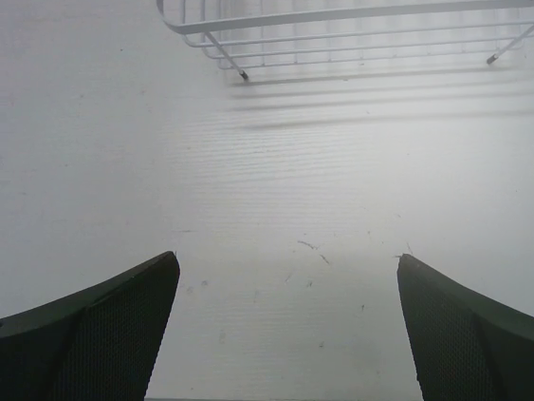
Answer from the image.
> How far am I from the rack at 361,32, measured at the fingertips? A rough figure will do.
290 mm
